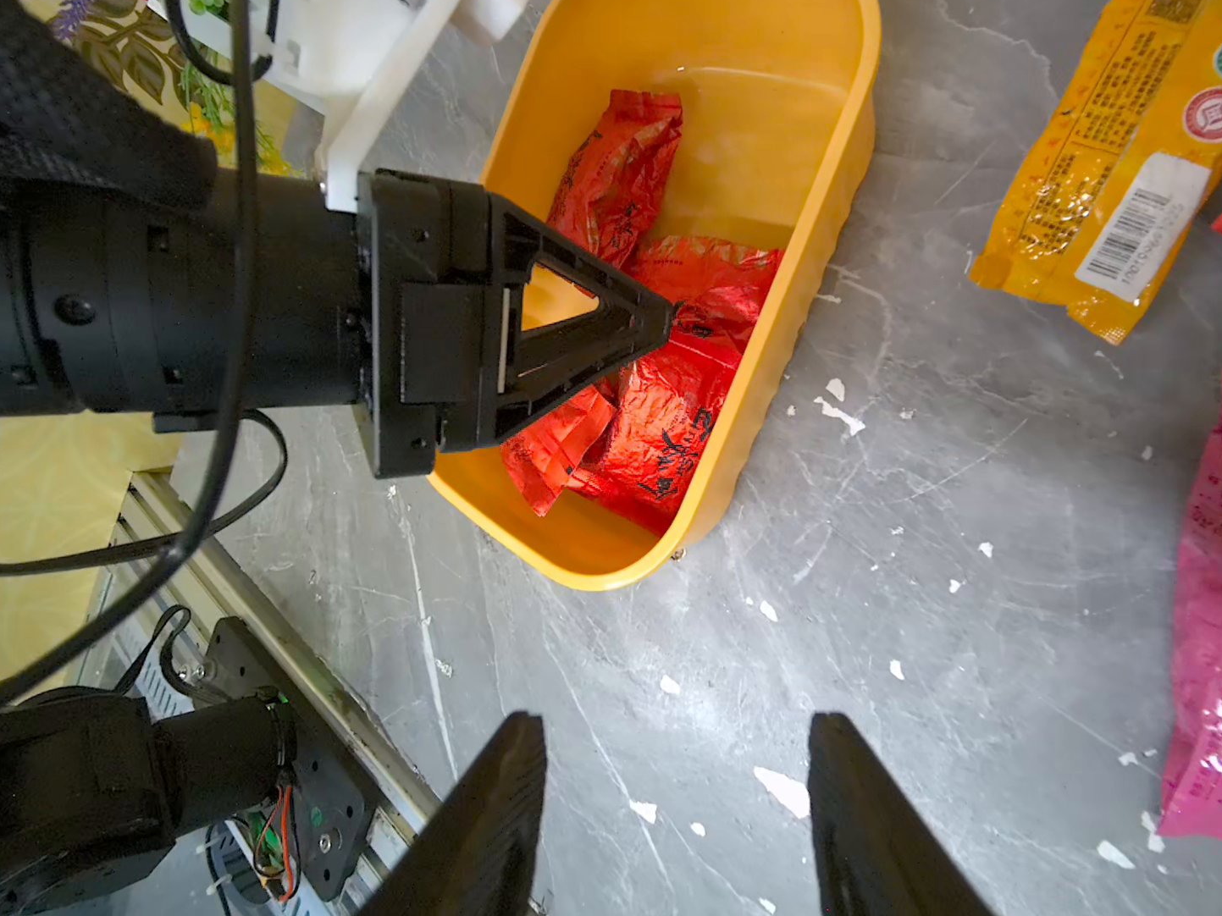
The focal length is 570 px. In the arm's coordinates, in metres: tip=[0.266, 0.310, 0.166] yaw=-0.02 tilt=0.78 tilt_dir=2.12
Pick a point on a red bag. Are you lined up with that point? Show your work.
Red bag: at (611, 190)
Going straight down, the gripper lands at: (850, 617)
Offset right in the picture ≈ -0.092 m
Offset up in the picture ≈ 0.176 m
Picture right, in the arm's axes = (cos(yaw), sin(yaw)) = (cos(-0.02), sin(-0.02)) = (1.000, -0.020)
Picture up, in the arm's axes = (-sin(yaw), cos(yaw)) = (0.020, 1.000)
Move = offset right * picture right + offset up * picture up = -0.092 * (1.000, -0.020) + 0.176 * (0.020, 1.000) = (-0.088, 0.178) m
Goal = tip + move = (0.266, 0.310) + (-0.088, 0.178) = (0.178, 0.488) m
Length of the move = sqrt((-0.088)^2 + 0.178^2) = 0.199 m
Lined up (within 0.02 m)? 0.199 >= 0.02, so no
